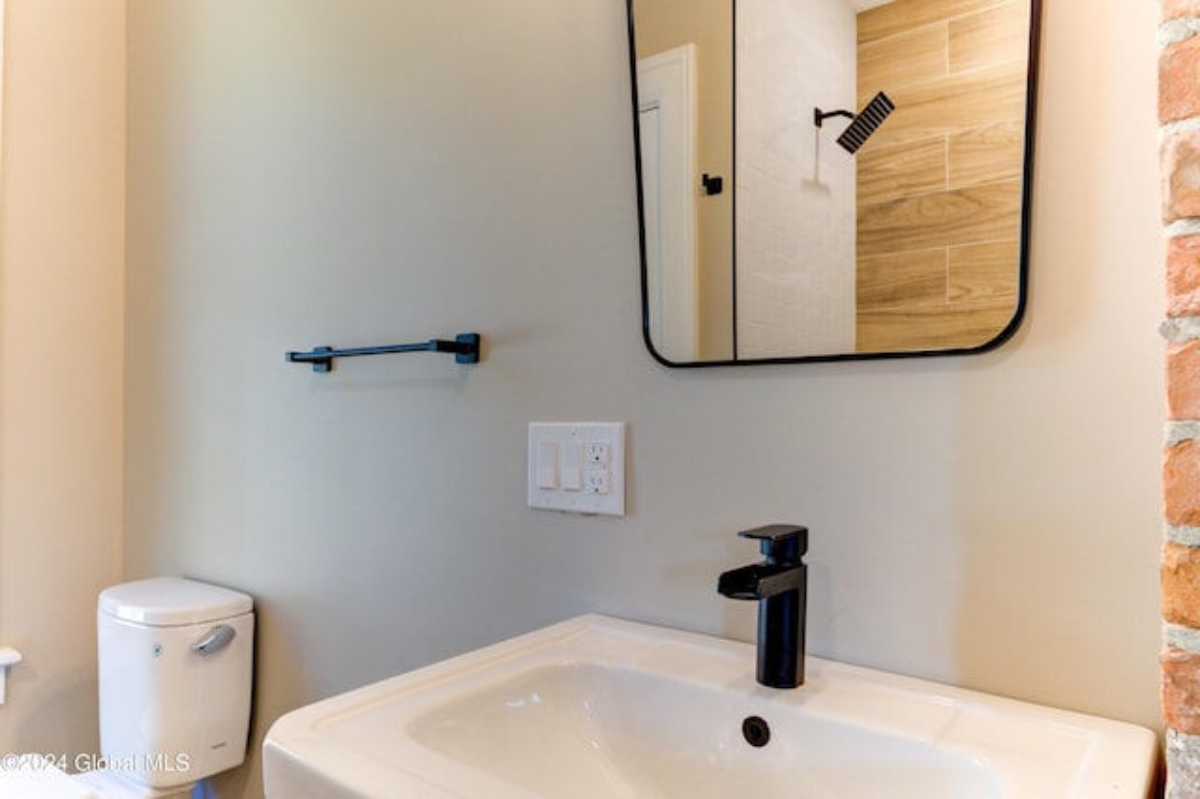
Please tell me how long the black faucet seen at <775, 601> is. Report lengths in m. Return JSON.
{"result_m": 0.20}
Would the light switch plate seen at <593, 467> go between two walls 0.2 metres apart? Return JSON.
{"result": true}
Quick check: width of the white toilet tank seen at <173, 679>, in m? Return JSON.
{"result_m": 0.41}
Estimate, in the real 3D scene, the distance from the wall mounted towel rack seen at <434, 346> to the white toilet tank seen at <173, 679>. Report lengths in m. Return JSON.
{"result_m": 0.89}
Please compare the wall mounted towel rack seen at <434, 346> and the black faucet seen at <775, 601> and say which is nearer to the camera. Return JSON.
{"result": "black faucet"}
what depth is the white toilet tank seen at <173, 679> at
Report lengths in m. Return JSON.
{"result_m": 1.83}
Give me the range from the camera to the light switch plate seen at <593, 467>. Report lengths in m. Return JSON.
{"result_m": 1.42}
